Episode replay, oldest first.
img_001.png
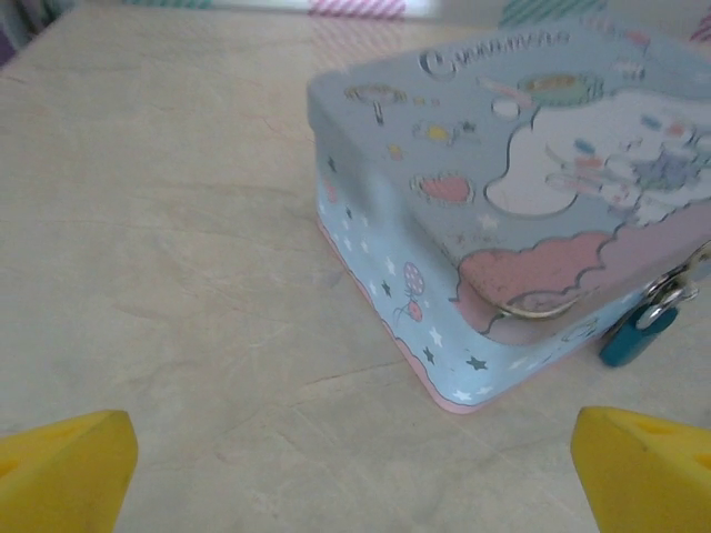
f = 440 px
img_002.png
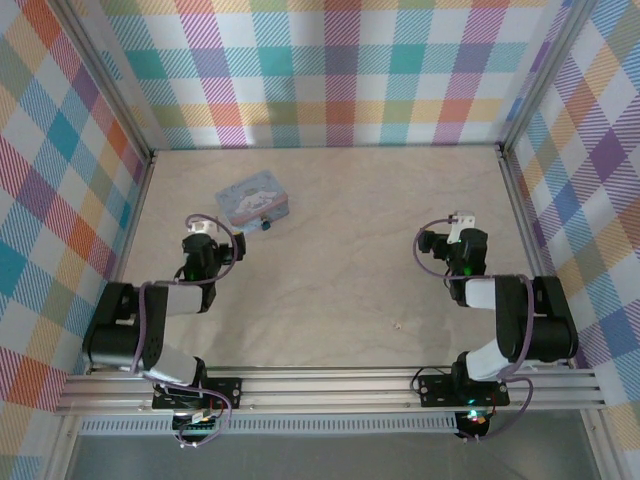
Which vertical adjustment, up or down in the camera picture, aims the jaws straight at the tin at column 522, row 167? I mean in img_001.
Up

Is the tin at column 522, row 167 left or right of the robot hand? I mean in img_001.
Right

